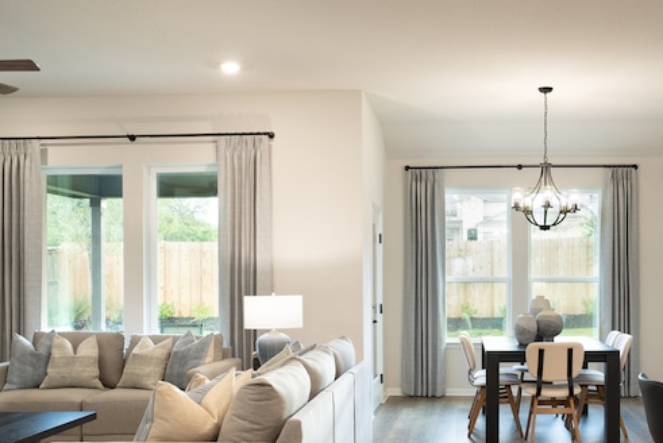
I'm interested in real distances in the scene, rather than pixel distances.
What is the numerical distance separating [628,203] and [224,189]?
13.8 ft

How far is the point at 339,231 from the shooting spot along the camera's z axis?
6620mm

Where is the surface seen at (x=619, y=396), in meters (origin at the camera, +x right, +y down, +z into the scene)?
(2.12, 1.29, 5.50)

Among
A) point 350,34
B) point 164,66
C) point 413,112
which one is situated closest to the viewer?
point 350,34

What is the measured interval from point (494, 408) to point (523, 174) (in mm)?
3414

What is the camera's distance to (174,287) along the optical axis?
276 inches

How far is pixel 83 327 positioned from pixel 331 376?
361cm

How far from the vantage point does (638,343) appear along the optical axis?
7.99m

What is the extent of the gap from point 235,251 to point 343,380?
264 centimetres

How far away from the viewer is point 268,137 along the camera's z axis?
268 inches

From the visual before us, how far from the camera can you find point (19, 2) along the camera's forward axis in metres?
4.84

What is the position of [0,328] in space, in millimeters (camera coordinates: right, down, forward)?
(-2774, 935, 6999)

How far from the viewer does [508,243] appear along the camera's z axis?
332 inches

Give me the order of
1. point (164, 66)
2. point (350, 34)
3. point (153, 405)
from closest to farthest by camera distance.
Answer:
point (153, 405)
point (350, 34)
point (164, 66)

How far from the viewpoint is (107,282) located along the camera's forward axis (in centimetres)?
715

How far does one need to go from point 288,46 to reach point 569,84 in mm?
2288

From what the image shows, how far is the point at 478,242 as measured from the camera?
27.9ft

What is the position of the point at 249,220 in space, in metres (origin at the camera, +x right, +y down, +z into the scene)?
(-0.67, 0.01, 6.73)

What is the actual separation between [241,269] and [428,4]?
2973mm

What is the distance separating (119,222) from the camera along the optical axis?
721cm

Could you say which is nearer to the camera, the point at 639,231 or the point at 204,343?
the point at 204,343

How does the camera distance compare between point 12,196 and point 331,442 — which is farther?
point 12,196
